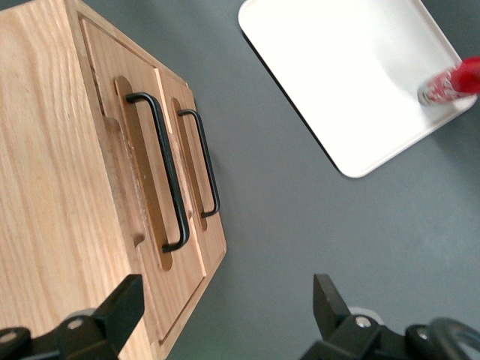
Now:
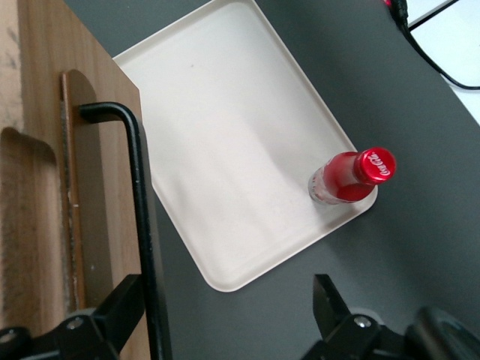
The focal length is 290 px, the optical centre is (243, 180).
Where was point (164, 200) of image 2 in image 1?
[302, 114]
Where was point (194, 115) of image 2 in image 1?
[321, 43]
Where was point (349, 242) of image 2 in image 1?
[450, 135]
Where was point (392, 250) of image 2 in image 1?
out of view
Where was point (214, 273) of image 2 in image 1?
[345, 165]
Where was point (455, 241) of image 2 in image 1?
out of view
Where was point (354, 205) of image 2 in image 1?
[456, 105]
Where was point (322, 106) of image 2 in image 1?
[430, 24]
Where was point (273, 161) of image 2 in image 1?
[388, 76]
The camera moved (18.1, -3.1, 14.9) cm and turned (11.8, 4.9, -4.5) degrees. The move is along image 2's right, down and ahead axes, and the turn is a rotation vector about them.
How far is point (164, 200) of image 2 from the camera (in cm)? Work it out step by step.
Same point in image 1: (302, 114)
Lens distortion: small
Without the rotation = (302, 114) rotated by (-11.8, -4.9, 4.5) degrees = (278, 179)
Shift in x = 278 - 164 = 114 px
Pixels from centre = 278 - 243 = 35 px
Depth = (focal length * move right - pixels from centre * move ahead) / shift = (290 * 18.1 - 35 * 14.9) / 114 = (5249 - 521.5) / 114 = 4727.5 / 114 = 41.5 cm
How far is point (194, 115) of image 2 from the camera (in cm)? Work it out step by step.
Same point in image 1: (321, 43)
Lens distortion: small
Without the rotation = (321, 43) rotated by (-11.8, -4.9, 4.5) degrees = (298, 117)
Shift in x = 298 - 194 = 104 px
Pixels from centre = 298 - 243 = 55 px
Depth = (focal length * move right - pixels from centre * move ahead) / shift = (290 * 18.1 - 55 * 14.9) / 104 = (5249 - 819.5) / 104 = 4429.5 / 104 = 42.6 cm
